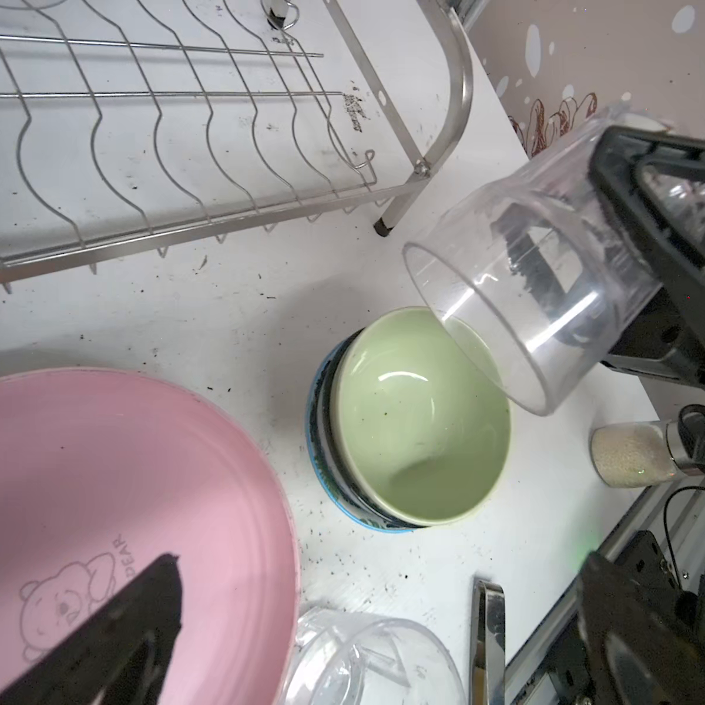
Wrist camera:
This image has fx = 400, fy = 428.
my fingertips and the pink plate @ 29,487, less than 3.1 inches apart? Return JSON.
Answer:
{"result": false}
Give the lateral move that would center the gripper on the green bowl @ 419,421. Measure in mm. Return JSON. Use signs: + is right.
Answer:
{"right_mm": 32}
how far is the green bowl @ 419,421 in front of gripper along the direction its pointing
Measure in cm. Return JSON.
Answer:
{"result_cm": 16.1}
